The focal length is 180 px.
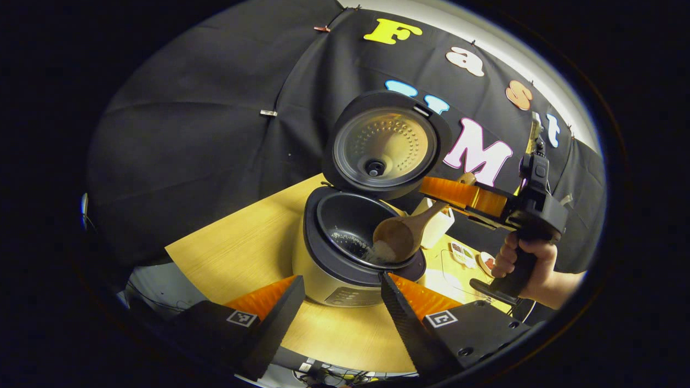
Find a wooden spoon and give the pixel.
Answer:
(400,235)

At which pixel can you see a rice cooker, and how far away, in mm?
(344, 271), 198 mm

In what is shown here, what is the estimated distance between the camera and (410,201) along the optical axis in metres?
0.838

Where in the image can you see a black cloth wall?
(200, 129)

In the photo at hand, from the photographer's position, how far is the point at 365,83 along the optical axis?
72.8cm

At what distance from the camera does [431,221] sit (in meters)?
0.540

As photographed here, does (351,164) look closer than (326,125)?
Yes

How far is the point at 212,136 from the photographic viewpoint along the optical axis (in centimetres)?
53.9

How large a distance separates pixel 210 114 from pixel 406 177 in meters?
0.741

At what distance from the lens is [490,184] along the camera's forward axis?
69.2 centimetres

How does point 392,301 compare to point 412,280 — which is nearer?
point 392,301

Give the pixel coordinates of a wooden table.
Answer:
(233, 261)

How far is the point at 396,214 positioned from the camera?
38.8 centimetres

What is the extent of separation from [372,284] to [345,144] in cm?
26.9

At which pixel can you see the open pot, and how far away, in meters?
[354,230], 0.414 meters

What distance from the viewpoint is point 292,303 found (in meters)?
0.102

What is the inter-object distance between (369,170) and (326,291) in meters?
0.268

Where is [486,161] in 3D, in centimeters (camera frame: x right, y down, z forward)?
(72.8, -19.6, 67.0)

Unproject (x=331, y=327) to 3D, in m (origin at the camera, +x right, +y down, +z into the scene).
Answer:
(-0.022, 0.264, 0.219)

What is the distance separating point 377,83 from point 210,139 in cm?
83.3

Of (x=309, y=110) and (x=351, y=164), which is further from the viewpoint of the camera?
(x=309, y=110)

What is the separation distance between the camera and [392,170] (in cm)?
36.7
